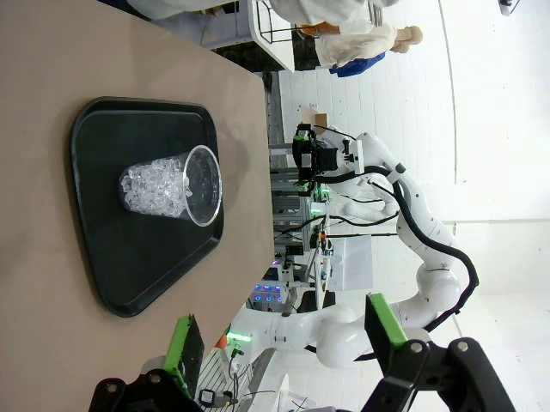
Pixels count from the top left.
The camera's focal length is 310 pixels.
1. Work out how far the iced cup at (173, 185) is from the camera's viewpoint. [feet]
1.0 feet
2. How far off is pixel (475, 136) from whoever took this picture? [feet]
10.1 feet
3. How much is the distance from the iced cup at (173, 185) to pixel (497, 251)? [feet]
13.5 feet
